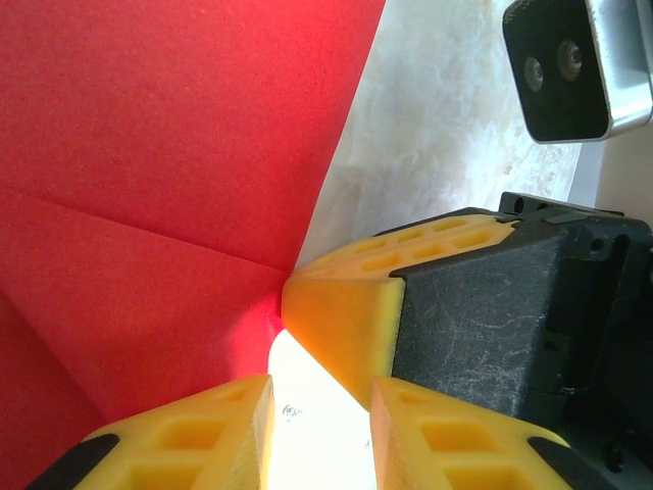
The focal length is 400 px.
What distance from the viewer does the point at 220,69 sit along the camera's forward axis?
0.085 m

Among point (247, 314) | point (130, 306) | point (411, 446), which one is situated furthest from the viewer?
point (247, 314)

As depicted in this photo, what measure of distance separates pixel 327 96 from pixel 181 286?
0.065 meters

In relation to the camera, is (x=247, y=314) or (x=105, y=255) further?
(x=247, y=314)

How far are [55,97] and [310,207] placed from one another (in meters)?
0.070

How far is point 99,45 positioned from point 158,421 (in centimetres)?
6.5

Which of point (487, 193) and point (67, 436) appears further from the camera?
point (487, 193)

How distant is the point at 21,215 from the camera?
64mm

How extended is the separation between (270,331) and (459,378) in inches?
2.17

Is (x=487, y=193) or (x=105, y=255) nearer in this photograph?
(x=105, y=255)

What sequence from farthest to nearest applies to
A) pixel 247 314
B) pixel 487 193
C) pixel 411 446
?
pixel 487 193, pixel 247 314, pixel 411 446

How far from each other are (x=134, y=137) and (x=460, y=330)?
2.99 inches

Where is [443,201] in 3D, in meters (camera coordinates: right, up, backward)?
(0.060, 0.023, -0.194)

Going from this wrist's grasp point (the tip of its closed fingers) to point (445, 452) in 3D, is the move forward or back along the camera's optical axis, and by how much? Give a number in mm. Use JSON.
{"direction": "back", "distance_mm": 34}

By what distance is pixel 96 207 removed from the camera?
7.3cm

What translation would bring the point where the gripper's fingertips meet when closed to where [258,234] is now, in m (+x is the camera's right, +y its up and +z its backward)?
(-0.017, 0.038, -0.012)

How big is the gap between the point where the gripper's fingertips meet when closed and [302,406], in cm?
5.4

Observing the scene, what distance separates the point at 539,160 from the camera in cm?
32.6

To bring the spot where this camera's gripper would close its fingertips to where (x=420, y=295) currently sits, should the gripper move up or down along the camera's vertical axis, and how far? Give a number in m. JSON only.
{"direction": "up", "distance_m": 0.024}

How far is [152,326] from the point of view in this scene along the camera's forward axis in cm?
8.8

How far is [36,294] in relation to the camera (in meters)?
0.068

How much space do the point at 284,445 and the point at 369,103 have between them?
0.393ft

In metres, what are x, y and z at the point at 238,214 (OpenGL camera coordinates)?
(-0.020, 0.008, -0.099)

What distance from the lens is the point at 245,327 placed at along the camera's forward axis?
0.362ft

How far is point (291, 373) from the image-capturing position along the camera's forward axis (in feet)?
0.436

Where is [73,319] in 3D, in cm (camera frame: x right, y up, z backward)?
(-4.6, -1.3, -7.4)

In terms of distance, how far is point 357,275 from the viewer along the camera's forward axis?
0.092 m
